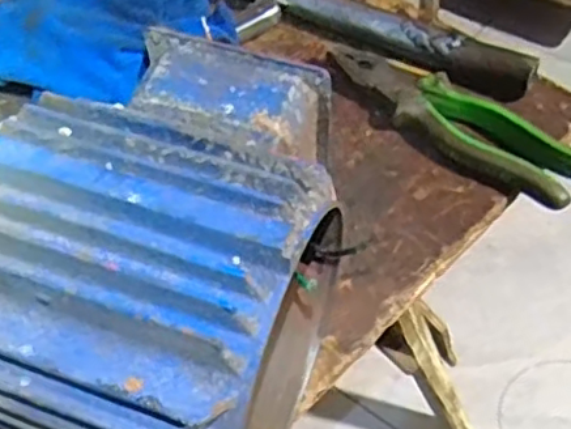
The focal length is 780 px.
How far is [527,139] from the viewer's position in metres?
0.517

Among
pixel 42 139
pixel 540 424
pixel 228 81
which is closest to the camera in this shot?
pixel 42 139

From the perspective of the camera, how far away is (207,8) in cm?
53.7

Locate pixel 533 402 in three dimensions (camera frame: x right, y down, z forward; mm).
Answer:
(336, 254, 1060)

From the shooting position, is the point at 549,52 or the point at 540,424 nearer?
the point at 540,424

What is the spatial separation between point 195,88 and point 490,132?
0.740ft

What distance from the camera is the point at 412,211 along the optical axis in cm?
50.2

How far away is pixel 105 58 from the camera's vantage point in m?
0.492

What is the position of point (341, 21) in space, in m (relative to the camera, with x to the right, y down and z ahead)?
(0.042, -0.144, 0.585)

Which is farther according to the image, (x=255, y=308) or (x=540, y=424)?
(x=540, y=424)

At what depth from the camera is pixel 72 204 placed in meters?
0.325

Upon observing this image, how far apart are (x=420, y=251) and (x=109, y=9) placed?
251 millimetres

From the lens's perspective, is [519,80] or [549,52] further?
[549,52]

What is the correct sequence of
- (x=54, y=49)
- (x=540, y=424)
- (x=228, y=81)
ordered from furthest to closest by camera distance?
(x=540, y=424), (x=54, y=49), (x=228, y=81)

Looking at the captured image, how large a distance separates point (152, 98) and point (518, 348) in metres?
0.883

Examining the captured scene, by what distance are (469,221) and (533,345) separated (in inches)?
27.81

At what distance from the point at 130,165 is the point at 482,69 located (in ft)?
1.006

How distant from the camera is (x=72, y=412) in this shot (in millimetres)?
314

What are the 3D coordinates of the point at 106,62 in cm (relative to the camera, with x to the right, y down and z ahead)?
(-11.3, -9.6, 49.2)

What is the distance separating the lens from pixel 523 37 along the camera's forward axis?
4.871 feet

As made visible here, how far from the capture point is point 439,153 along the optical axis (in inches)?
20.66

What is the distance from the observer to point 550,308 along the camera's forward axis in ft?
3.782

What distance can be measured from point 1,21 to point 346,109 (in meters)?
0.243
